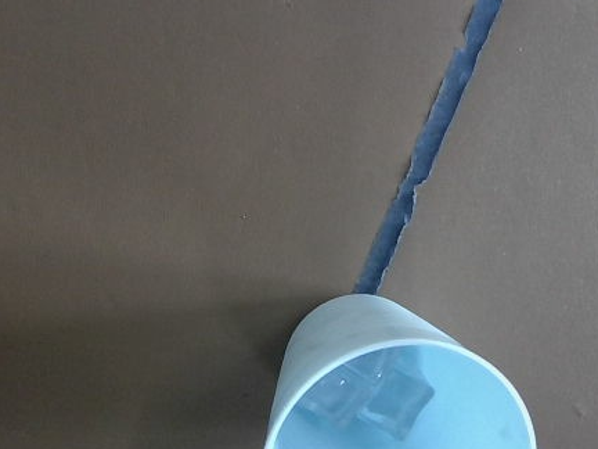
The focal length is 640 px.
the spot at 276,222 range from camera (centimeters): 25
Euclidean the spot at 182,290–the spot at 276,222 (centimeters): 4
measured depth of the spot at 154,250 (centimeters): 25
